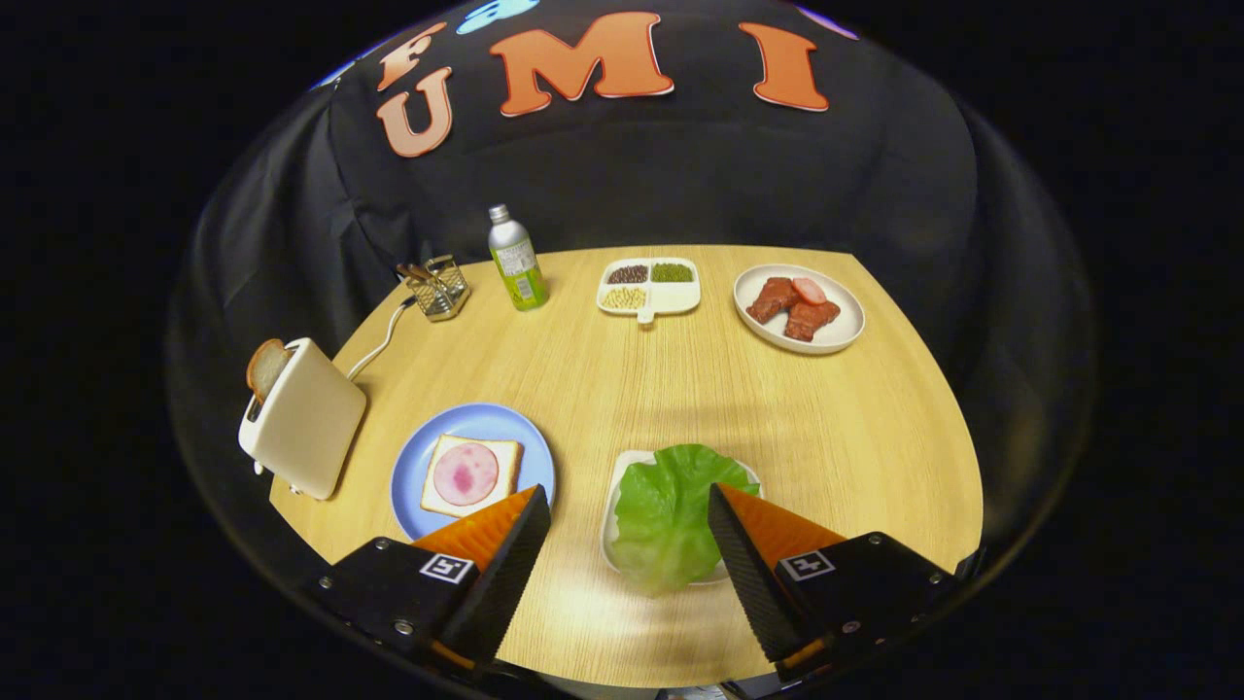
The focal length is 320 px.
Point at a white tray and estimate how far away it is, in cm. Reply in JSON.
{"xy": [672, 297], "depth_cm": 46.0}
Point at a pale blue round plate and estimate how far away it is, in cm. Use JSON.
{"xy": [481, 421], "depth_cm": 33.0}
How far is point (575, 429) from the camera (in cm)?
33.3
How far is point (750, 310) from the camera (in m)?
0.40
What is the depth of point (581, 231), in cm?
69.7
